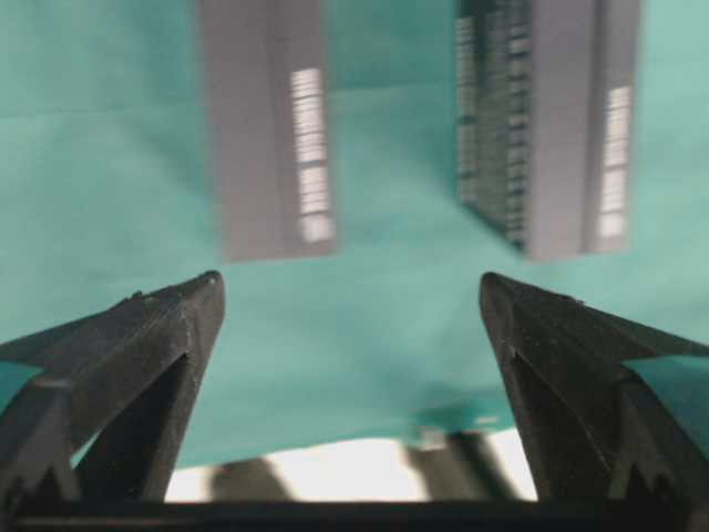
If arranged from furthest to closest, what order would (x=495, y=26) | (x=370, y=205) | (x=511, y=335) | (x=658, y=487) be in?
1. (x=370, y=205)
2. (x=495, y=26)
3. (x=511, y=335)
4. (x=658, y=487)

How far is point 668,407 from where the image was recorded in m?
0.090

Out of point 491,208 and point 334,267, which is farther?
point 334,267

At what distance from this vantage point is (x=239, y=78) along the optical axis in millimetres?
286

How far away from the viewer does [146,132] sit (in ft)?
1.215

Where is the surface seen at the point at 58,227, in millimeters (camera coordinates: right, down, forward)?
(-153, -18, 379)

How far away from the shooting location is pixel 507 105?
33.9 cm

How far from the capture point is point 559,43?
0.313 m

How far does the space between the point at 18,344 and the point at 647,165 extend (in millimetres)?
424

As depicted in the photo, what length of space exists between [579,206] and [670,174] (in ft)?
0.490

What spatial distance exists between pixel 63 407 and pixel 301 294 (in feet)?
1.101

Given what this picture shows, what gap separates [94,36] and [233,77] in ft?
0.345

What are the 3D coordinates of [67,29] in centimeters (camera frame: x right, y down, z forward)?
(-13.4, -11.3, 34.2)

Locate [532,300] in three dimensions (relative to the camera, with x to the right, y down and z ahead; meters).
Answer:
(0.036, 0.008, 0.135)

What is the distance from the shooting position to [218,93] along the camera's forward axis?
28.7 cm

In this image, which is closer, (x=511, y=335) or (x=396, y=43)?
(x=511, y=335)

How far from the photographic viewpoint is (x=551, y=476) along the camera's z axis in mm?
125

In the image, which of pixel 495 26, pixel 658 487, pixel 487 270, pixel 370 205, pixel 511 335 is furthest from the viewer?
pixel 487 270

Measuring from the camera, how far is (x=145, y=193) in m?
0.382

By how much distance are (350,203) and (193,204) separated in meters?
0.090

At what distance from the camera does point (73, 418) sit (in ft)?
0.311

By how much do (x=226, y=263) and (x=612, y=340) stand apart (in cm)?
31.8
